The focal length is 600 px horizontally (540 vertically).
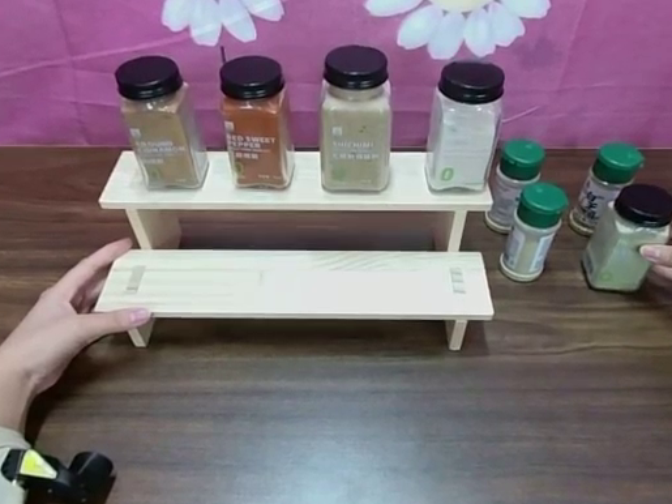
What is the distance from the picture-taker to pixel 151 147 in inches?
16.60

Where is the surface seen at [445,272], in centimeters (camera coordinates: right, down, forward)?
(8.7, 1.7, 47.7)

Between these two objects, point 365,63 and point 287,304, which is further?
point 287,304

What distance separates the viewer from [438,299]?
1.503 feet

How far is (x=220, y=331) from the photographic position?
1.651 feet

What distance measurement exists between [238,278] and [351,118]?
0.168 m

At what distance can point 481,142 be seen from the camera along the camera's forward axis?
1.358ft

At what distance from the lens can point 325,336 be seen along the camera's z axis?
0.501m

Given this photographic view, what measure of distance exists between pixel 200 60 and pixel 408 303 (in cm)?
33.8

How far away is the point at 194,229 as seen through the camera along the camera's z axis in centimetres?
58.4

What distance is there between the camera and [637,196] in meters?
0.455

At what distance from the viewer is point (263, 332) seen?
501 mm

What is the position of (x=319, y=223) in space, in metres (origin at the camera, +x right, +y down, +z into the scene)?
(-0.015, -0.030, 0.562)

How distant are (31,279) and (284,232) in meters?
0.231

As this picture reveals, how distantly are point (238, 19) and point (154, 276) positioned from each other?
27.5 centimetres

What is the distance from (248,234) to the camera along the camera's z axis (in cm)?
58.0

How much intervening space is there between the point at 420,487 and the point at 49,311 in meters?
0.292

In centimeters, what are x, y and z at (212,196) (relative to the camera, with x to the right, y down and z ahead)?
(-9.4, -4.7, 45.8)

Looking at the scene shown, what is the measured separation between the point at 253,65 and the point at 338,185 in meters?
0.115
